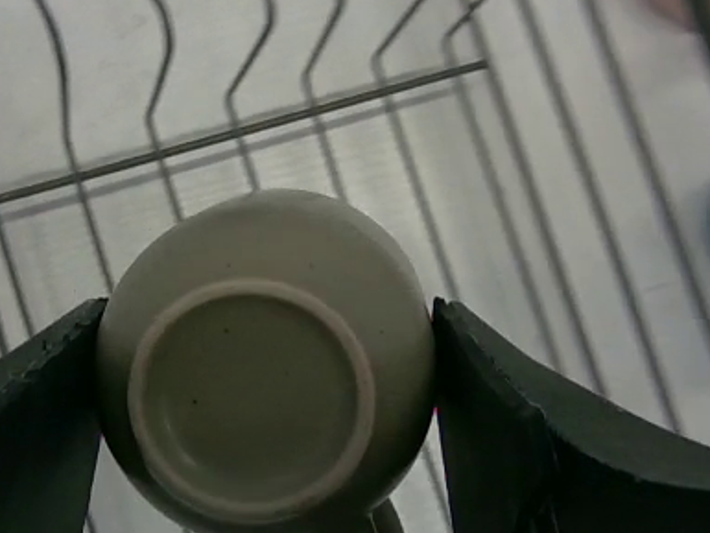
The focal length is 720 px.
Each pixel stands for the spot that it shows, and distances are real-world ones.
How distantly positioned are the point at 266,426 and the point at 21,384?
39 millimetres

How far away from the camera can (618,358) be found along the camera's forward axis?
317 mm

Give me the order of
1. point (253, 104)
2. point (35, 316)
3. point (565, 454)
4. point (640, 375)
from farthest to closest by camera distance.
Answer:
point (640, 375)
point (253, 104)
point (35, 316)
point (565, 454)

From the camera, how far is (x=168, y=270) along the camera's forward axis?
118mm

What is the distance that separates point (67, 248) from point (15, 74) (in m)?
0.072

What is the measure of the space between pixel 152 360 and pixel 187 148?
175 millimetres

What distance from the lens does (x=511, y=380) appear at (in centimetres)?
10.3

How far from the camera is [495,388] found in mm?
104

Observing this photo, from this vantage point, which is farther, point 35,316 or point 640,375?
point 640,375

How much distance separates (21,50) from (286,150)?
11.2cm

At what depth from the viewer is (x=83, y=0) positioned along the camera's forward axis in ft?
0.911

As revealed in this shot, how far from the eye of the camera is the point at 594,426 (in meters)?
0.093

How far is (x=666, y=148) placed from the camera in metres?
0.332

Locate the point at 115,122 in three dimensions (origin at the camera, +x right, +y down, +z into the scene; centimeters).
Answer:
(-9.5, -5.7, 27.6)

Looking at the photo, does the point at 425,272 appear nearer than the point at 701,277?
Yes

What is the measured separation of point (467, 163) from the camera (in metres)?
0.309

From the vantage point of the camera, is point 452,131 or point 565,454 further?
point 452,131

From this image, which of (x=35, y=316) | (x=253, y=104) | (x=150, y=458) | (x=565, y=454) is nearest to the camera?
(x=565, y=454)

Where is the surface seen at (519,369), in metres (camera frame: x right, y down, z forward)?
(0.024, 0.015, 0.110)

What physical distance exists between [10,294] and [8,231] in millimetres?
24

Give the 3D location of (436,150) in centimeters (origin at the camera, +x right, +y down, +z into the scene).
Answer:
(3.4, -4.9, 30.6)

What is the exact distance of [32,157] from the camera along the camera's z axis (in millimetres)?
268

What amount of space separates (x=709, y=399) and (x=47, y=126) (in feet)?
0.990
